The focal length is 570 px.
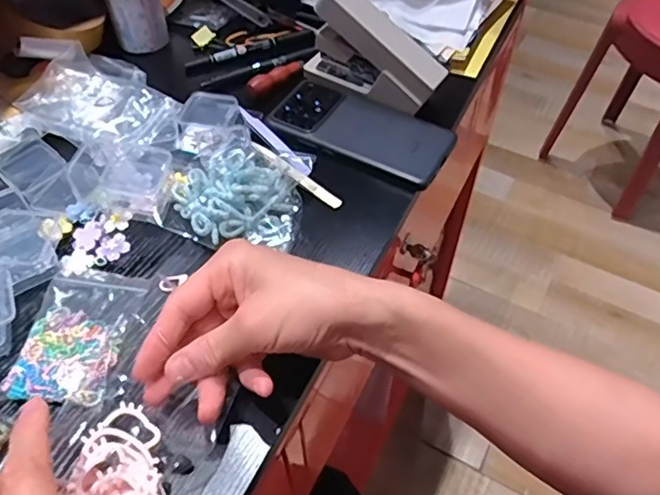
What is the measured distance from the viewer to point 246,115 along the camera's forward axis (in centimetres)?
51.6

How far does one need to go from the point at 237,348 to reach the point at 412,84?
0.967 feet

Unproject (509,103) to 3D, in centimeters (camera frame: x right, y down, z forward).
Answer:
(50.6, -40.5, 159.4)

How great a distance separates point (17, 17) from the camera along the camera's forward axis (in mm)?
501

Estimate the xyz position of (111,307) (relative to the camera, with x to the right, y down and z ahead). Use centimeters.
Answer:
(-15.2, 4.1, 39.3)

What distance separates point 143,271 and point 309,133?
187 millimetres

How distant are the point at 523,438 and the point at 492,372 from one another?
45mm

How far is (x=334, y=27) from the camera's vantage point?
501mm

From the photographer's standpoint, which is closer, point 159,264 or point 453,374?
point 453,374

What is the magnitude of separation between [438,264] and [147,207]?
0.663 meters

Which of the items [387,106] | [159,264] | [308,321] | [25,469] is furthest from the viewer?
[387,106]

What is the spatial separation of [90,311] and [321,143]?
0.766 feet

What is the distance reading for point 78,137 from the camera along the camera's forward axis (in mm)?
474

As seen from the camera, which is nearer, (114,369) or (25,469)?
(25,469)

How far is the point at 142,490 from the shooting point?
0.983 feet

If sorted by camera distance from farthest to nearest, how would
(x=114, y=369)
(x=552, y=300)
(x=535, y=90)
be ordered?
(x=535, y=90) > (x=552, y=300) > (x=114, y=369)

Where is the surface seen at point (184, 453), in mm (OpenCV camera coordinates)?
(-86, 122, 335)

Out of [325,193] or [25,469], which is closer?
[25,469]

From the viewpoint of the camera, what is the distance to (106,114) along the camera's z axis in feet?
1.593

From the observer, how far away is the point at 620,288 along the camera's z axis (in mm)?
1255

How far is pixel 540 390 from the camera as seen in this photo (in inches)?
12.88

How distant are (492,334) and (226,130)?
29.5cm

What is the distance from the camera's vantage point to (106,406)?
1.160 ft
